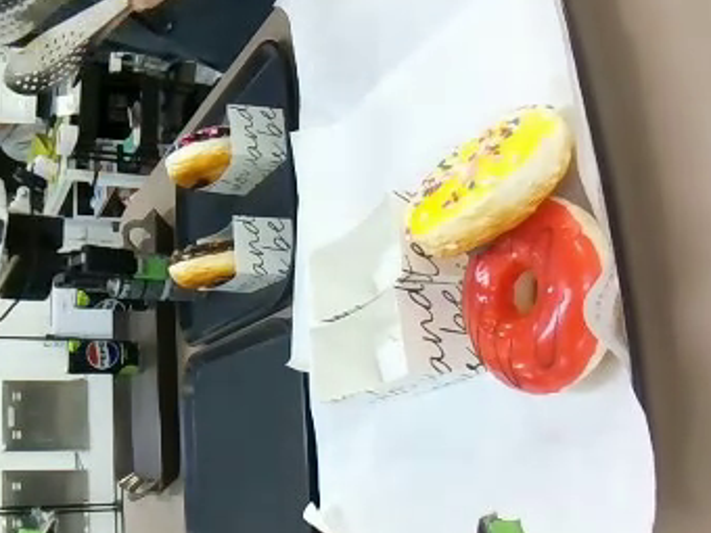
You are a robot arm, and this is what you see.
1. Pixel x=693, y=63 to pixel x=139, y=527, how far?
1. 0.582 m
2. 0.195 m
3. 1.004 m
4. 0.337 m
3. 1.004 m
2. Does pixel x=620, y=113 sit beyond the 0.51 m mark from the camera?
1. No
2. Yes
1. No
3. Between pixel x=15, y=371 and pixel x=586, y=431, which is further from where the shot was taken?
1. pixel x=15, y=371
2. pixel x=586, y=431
1. pixel x=15, y=371
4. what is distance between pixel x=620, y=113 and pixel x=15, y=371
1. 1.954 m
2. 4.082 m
2. 4.082 m
